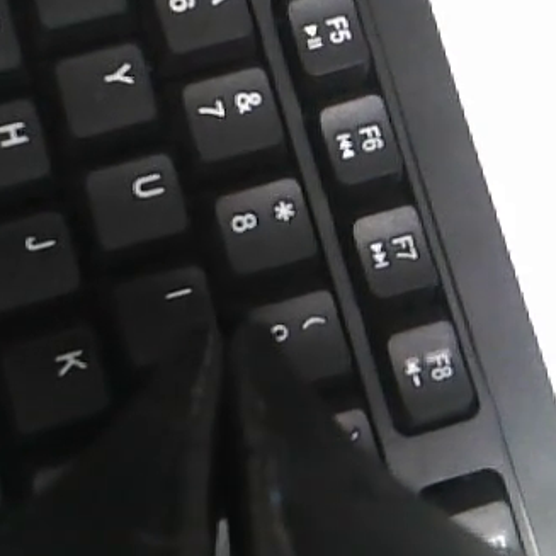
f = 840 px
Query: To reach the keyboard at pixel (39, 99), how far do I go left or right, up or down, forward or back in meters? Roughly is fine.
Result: left: 0.03; up: 0.04; forward: 0.03
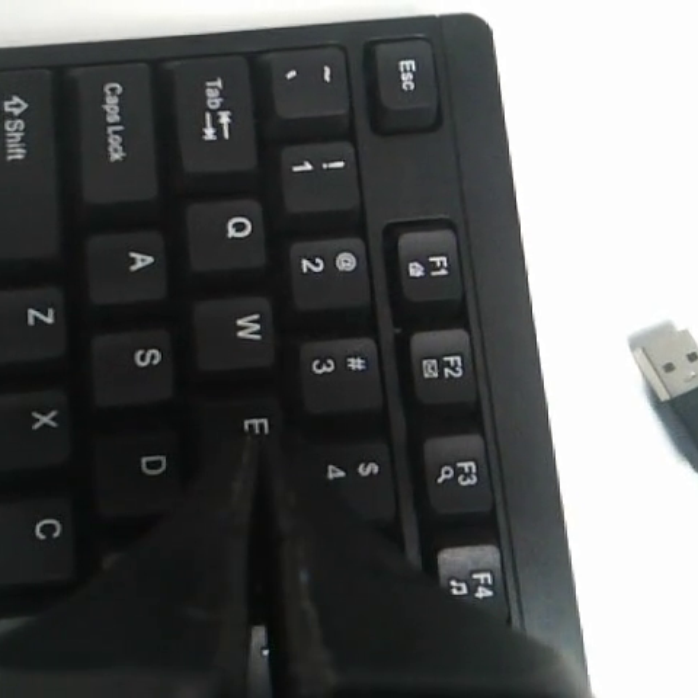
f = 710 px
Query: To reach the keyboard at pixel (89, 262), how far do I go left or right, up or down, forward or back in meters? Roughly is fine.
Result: left: 0.03; up: 0.04; forward: 0.03
